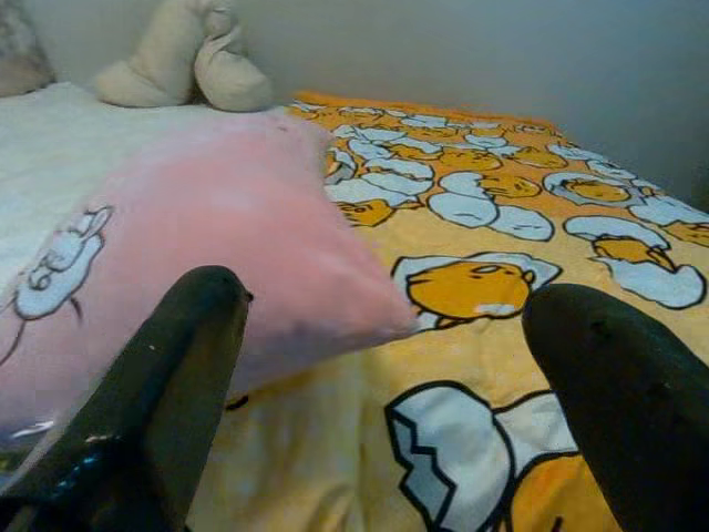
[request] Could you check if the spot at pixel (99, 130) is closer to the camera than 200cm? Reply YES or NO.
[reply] YES
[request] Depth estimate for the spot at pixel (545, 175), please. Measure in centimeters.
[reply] 91.4cm
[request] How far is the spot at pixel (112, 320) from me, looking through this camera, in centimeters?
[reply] 22.0cm
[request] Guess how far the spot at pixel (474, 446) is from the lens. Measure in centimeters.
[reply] 33.6cm
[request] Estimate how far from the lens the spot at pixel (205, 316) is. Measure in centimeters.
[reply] 8.0cm
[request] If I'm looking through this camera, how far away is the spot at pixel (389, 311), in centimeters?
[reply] 23.2cm
